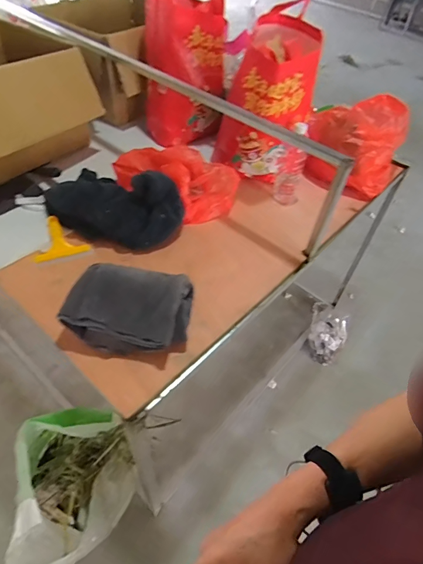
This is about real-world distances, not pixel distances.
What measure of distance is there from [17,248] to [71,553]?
0.684 meters

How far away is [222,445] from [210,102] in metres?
1.179

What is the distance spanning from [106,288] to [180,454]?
0.886m

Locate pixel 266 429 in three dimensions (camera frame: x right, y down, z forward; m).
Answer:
(0.221, 0.594, 1.495)

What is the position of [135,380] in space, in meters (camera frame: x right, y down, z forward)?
(-0.144, 0.185, 0.698)

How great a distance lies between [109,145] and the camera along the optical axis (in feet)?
4.160

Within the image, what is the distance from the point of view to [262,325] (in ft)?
5.802

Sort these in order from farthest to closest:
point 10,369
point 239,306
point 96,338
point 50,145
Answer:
point 10,369, point 50,145, point 239,306, point 96,338

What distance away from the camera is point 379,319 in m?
1.996

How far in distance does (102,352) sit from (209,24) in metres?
0.919

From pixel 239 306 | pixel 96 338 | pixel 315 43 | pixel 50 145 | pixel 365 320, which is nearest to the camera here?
pixel 96 338

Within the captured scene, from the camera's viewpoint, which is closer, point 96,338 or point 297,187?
point 96,338

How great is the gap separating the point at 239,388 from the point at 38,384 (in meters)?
0.829

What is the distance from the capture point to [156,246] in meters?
0.941

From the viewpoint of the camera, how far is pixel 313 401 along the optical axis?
5.211 feet

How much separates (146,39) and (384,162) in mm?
838

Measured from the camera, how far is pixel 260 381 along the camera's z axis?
1.596 metres

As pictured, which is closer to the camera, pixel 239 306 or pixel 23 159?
pixel 239 306

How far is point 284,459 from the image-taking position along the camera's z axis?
1441mm

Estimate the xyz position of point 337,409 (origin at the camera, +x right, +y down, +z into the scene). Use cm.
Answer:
(53.6, 54.3, 158.1)

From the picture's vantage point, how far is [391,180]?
125.2 cm

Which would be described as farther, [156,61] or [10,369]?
[10,369]

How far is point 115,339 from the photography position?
708 millimetres
